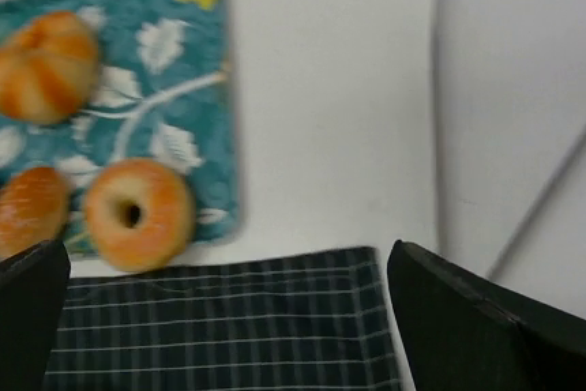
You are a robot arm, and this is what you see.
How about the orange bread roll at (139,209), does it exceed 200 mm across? nope
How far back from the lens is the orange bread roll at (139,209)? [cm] approx. 42.3 cm
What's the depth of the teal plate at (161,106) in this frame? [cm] approx. 47.1 cm
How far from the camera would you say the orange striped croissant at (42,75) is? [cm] approx. 45.0 cm
